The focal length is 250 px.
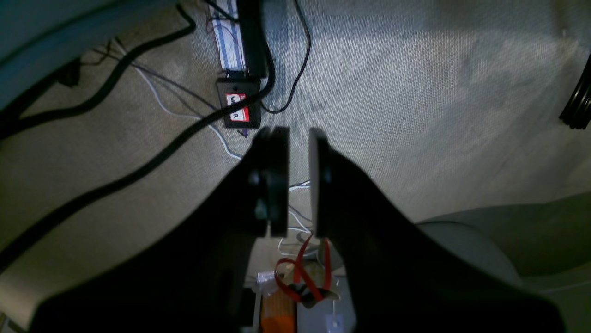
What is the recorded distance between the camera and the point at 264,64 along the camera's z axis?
23.17 inches

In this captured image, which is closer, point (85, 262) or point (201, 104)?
point (201, 104)

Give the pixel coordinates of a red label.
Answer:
(238, 116)

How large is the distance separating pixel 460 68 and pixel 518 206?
70.2 cm

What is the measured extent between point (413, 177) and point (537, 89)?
406 millimetres

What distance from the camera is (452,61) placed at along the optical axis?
63.2 cm

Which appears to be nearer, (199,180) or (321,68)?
(321,68)

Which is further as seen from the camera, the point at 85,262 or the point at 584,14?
the point at 85,262

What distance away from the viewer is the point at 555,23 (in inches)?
22.53

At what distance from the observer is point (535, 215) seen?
3.382ft

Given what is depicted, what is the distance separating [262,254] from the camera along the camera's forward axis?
47.13 inches

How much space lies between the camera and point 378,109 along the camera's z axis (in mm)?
720

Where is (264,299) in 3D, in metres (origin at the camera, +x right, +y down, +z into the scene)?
(-0.162, 0.671, 1.285)

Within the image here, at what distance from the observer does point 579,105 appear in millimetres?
684

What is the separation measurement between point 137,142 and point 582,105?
1303 millimetres

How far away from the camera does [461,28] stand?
582 millimetres

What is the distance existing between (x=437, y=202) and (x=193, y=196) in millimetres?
934

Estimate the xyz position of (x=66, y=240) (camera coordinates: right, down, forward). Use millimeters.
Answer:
(-1018, 326, 1107)
